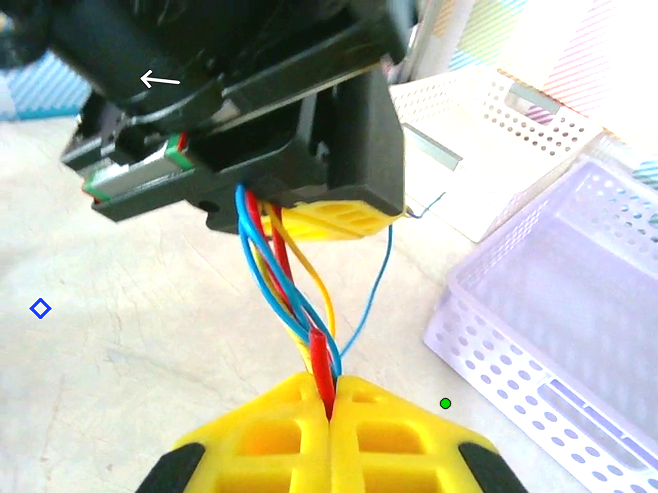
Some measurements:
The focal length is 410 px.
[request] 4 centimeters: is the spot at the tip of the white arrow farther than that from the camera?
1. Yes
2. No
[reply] 1.
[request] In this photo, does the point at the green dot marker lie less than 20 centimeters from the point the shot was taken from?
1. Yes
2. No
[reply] 2.
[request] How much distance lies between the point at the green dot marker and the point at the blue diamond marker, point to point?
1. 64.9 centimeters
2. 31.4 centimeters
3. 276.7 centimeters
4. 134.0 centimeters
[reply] 2.
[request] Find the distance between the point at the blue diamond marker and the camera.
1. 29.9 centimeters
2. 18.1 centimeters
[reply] 1.
